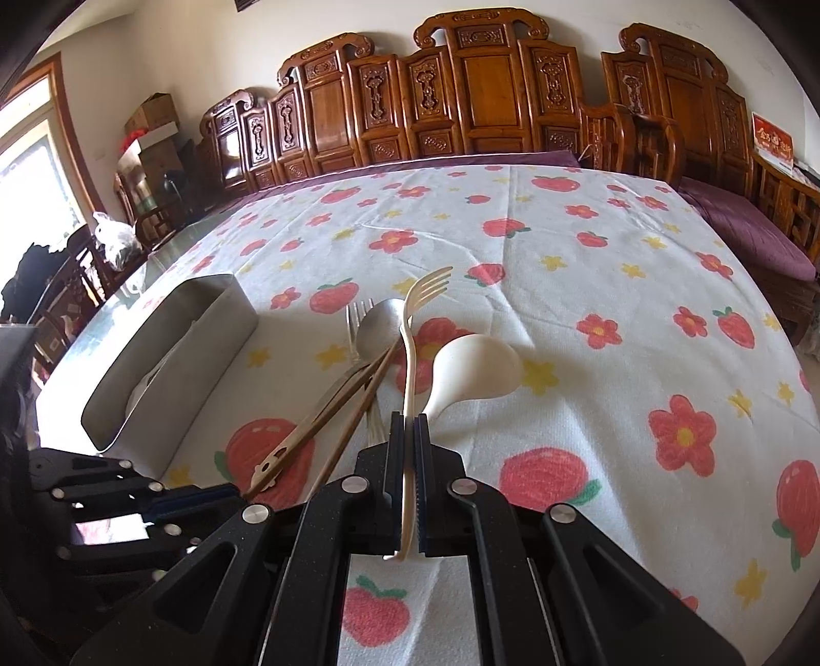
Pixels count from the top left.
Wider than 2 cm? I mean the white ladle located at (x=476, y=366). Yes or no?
yes
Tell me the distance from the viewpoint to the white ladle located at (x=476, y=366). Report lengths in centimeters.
17.4 cm from the camera.
